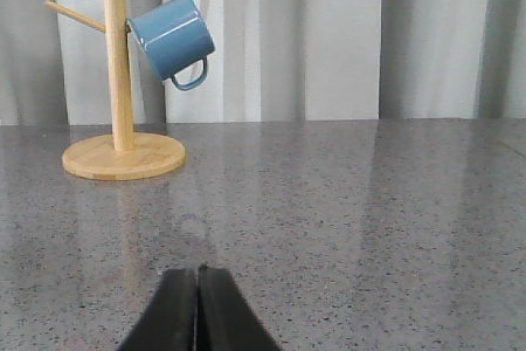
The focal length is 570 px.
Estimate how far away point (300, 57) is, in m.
0.739
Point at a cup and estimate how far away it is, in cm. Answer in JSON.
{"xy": [172, 35], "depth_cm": 55.8}
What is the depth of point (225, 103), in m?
0.752
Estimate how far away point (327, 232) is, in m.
0.447
